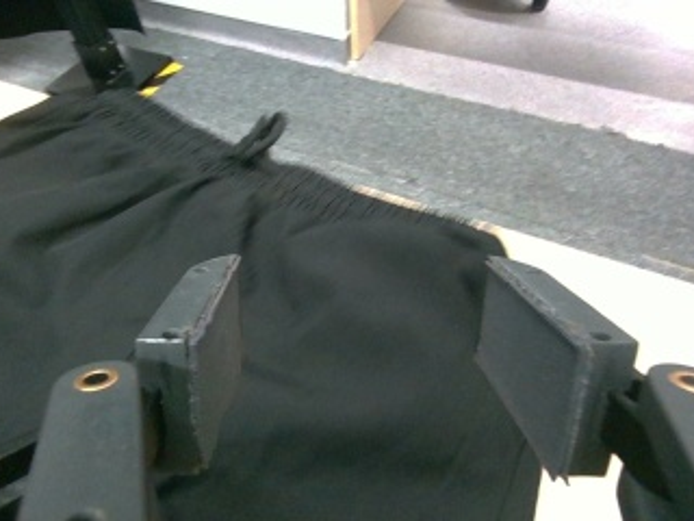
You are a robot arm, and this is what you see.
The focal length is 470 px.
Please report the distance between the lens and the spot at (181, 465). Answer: 0.07 m
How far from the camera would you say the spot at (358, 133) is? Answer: 1.24 m
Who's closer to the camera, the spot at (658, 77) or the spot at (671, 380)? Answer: the spot at (671, 380)
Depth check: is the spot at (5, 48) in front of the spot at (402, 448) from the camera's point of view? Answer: nope
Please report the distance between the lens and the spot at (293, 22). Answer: 1.45 m
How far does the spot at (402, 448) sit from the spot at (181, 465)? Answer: 0.15 m
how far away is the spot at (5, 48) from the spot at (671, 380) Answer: 2.03 m
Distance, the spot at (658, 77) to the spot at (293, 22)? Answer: 1.04 m
